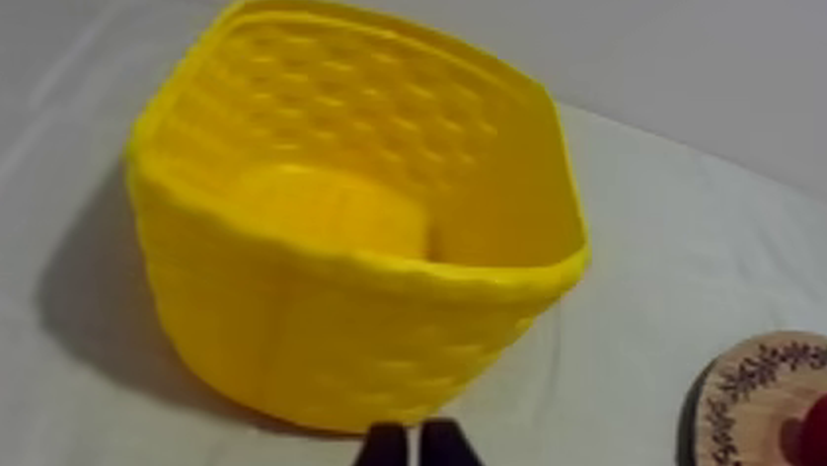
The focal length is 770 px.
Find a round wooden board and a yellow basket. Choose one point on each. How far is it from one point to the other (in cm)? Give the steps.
Round wooden board: at (764, 382), depth ~ 46.4 cm
Yellow basket: at (354, 196), depth ~ 49.0 cm
Difference across the image ~ 29.7 cm
Depth difference = 49.0 - 46.4 = 2.6 cm
Straight-line distance = sqrt(difference across the image**2 + depth difference**2) = sqrt(29.7**2 + 2.6**2) = 29.8 cm
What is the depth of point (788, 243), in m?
0.661
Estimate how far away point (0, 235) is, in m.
0.394
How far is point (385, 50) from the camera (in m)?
0.447
